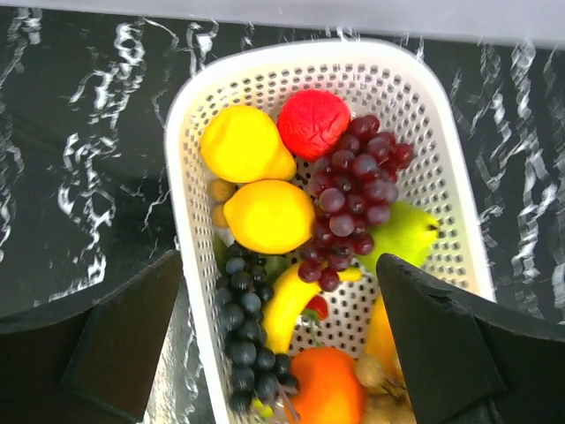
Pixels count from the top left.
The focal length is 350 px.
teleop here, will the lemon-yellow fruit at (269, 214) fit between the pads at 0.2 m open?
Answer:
Yes
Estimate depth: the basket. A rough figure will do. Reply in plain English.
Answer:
The range from the camera to the basket is 0.32 m.
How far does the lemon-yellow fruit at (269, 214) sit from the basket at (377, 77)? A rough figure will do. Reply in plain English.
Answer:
Straight-line distance, the basket at (377, 77) to the lemon-yellow fruit at (269, 214): 0.16 m.
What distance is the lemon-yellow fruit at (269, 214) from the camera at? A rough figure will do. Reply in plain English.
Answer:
From the look of it, the lemon-yellow fruit at (269, 214) is 0.29 m from the camera.
